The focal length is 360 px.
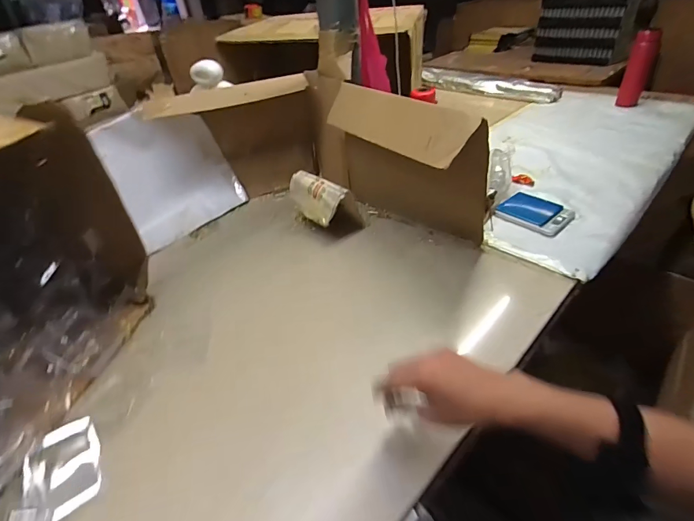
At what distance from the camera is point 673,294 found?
1098 millimetres

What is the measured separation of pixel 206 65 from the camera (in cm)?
100.4

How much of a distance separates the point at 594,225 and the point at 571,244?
0.083m

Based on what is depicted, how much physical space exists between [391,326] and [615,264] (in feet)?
4.147

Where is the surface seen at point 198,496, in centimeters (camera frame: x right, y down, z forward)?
(-16.7, 26.6, 40.9)

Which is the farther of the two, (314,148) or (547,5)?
(547,5)

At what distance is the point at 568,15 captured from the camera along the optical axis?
67.81 inches

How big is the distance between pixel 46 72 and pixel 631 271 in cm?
260.5

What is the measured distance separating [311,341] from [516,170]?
77.1 cm

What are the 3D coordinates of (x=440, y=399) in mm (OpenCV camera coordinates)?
(88, 130, 340)

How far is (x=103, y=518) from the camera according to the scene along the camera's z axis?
392 mm

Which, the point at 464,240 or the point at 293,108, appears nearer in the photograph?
the point at 464,240

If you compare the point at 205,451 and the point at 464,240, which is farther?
the point at 464,240

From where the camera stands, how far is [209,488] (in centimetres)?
41.6

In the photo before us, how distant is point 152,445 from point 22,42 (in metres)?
2.028

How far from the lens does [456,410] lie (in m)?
0.336

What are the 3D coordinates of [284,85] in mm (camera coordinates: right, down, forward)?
(-145, -405, 839)

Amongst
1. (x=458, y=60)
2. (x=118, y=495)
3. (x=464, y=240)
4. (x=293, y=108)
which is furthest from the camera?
(x=458, y=60)

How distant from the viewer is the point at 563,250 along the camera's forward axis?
0.706 m

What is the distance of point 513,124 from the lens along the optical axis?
1137 millimetres

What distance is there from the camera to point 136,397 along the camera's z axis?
519 millimetres

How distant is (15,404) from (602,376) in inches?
57.49

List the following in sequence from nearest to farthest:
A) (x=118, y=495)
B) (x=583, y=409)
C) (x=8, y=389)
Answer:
(x=583, y=409) → (x=118, y=495) → (x=8, y=389)
